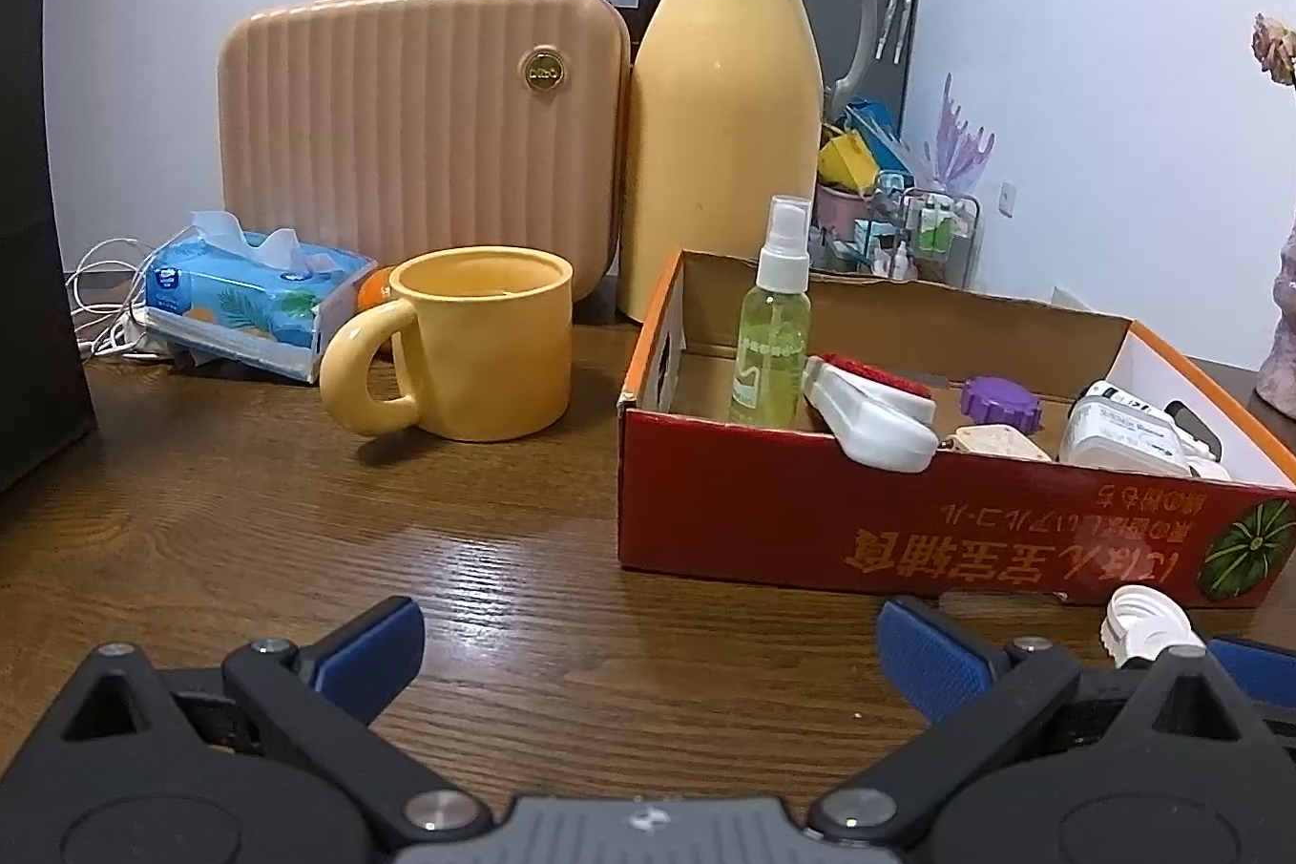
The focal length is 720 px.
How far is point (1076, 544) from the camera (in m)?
0.241
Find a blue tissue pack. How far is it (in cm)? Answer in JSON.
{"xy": [213, 300], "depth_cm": 36.4}
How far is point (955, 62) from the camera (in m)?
2.042
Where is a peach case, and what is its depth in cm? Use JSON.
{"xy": [387, 123], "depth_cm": 42.8}
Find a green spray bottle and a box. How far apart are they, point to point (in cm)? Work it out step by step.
Green spray bottle: at (775, 313), depth ≈ 30.6 cm
Box: at (716, 498), depth ≈ 24.9 cm
Offset in the image plane ≈ 8.1 cm
Depth offset = 30.6 − 24.9 = 5.7 cm
Straight-line distance = √(offset in the image plane² + depth offset²) = √(8.1² + 5.7²) = 9.9 cm
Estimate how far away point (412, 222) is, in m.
0.461
